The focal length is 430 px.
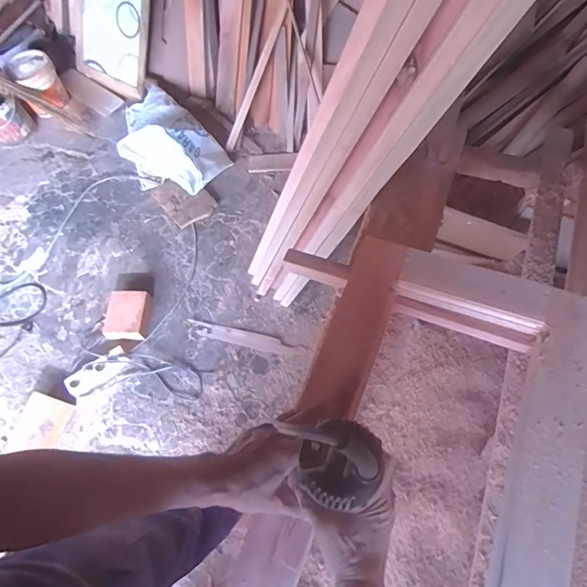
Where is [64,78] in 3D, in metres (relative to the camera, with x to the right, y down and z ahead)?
(-1.089, -1.024, 2.054)

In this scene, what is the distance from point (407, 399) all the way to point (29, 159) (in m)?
1.812

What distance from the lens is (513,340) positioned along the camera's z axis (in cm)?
64.0

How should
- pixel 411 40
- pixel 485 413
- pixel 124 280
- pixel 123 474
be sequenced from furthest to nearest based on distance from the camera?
pixel 124 280 → pixel 485 413 → pixel 411 40 → pixel 123 474

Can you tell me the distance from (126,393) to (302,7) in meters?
1.537

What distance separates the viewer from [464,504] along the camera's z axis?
1009mm

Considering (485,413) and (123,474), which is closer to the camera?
(123,474)

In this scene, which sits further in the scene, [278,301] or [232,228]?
[232,228]

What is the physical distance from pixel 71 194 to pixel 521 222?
1650mm

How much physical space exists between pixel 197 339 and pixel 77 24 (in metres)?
1.607

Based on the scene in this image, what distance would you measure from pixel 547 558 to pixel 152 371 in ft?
3.931

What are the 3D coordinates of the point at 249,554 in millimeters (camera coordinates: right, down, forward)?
(-53, 312, 515)

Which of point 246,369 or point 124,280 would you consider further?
point 124,280

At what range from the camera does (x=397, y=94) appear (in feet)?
2.138

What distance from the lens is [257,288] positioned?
1.489 metres

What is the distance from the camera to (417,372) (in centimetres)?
122.8

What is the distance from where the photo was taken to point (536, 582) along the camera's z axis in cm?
47.2

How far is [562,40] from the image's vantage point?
4.467ft

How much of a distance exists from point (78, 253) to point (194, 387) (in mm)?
713

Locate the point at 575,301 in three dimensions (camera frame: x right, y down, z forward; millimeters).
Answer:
(402, 12, 615)

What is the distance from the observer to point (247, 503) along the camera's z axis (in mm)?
480

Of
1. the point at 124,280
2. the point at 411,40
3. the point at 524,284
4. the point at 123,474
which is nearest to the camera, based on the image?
the point at 123,474

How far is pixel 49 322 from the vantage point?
1.518 m
